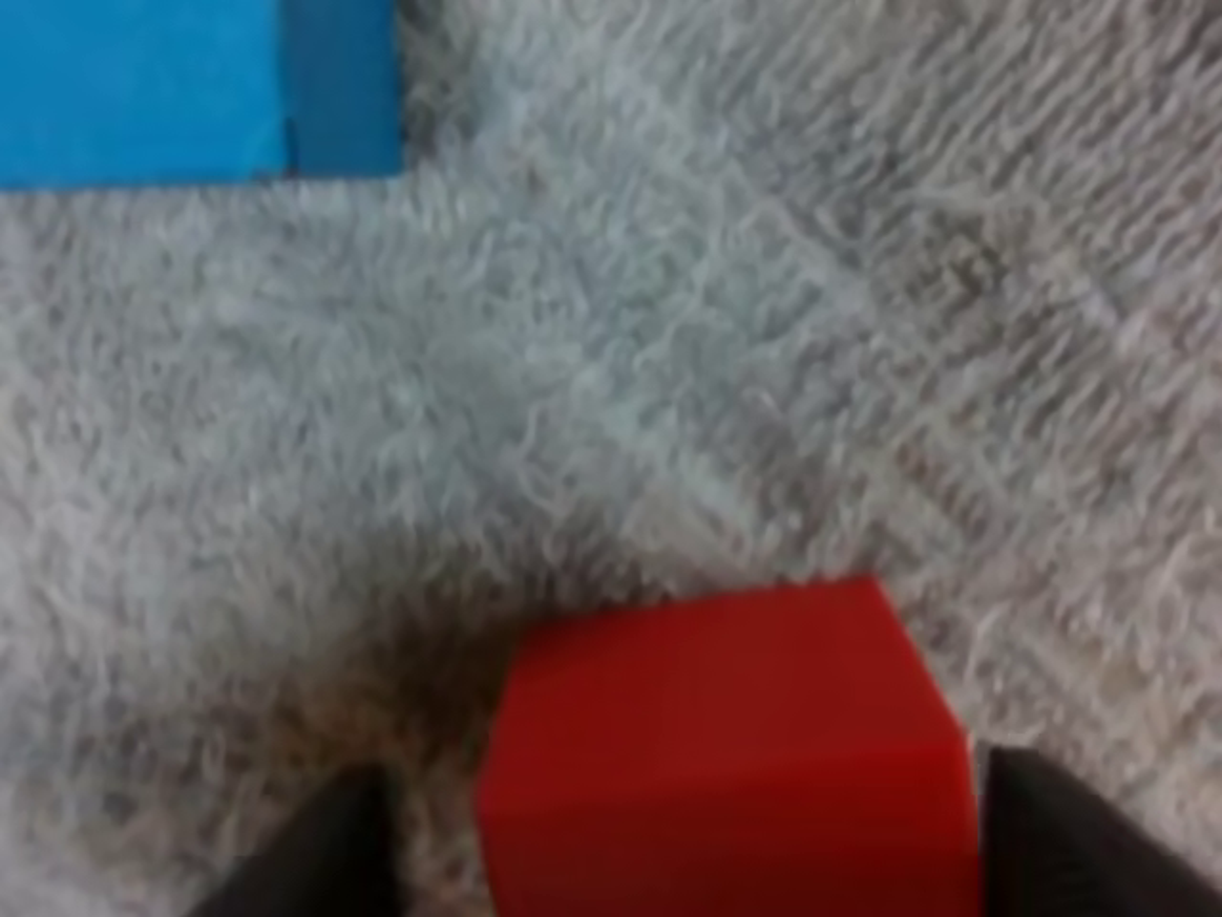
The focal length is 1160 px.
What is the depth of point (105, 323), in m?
0.126
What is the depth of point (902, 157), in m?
0.118
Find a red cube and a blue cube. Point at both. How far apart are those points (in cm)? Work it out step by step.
Red cube: pixel (732, 755), depth ≈ 9.9 cm
Blue cube: pixel (121, 90), depth ≈ 9.4 cm
Gap across the image ≈ 7.4 cm
Depth gap = 9.9 − 9.4 = 0.5 cm
Distance = √(gap across the image² + depth gap²) = √(7.4² + 0.5²) = 7.4 cm
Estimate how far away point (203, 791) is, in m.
0.143
